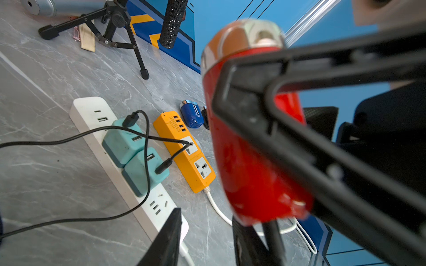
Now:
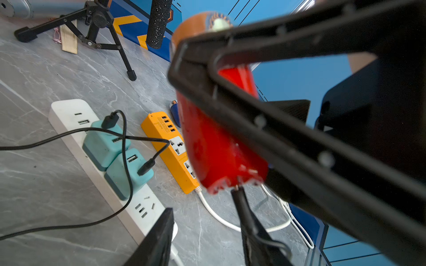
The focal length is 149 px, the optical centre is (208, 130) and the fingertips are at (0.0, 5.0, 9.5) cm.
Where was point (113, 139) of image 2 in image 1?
[132, 137]
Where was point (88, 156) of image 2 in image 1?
[107, 153]
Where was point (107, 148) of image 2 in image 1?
[128, 147]
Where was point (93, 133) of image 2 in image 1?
[114, 131]
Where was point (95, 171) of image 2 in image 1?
[113, 167]
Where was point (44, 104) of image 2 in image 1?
[65, 100]
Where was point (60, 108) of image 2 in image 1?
[82, 105]
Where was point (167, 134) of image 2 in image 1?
[178, 133]
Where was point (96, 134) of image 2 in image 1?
[117, 132]
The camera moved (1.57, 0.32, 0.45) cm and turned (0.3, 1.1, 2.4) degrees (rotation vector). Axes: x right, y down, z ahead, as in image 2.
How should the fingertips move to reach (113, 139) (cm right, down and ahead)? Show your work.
In image 1: (132, 137)
Lens distortion: small
Without the rotation = (132, 137) rotated by (-0.3, -1.1, -2.4) degrees = (129, 141)
Shift in x = 129 - 113 = 16 px
Pixels from centre = 129 - 208 = -79 px
Depth = (focal length × move right - pixels from centre × move ahead) / shift = (149 × 1.57 - (-79) × 0.45) / 16 = (233.93 - (-35.55)) / 16 = 269.48 / 16 = 16.8 cm
Right of the camera = (x - centre x) × depth / focal length = (113 - 208) × 16.8 / 149 = -10.7 cm
Down from the camera = (y - centre y) × depth / focal length = (139 - 130) × 16.8 / 149 = 1.0 cm
Offset = (right, down, depth) - fingertips = (-10.7, 1.0, 16.8) - (0.0, 5.0, 9.5) = (-10.7, -4.0, 7.3) cm
Between the fingers? no
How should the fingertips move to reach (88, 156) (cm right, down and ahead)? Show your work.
In image 1: (107, 153)
Lens distortion: small
Without the rotation = (107, 153) rotated by (-0.3, -1.1, -2.4) degrees = (104, 158)
Shift in x = 104 - 88 = 16 px
Pixels from centre = 104 - 208 = -104 px
Depth = (focal length × move right - pixels from centre × move ahead) / shift = (149 × 1.57 - (-104) × 0.45) / 16 = (233.93 - (-46.8)) / 16 = 280.73 / 16 = 17.5 cm
Right of the camera ≈ -14.0 cm
Down from the camera ≈ 2.9 cm
Offset = (right, down, depth) - fingertips = (-14.0, 2.9, 17.5) - (0.0, 5.0, 9.5) = (-14.0, -2.1, 8.0) cm
Between the fingers? no
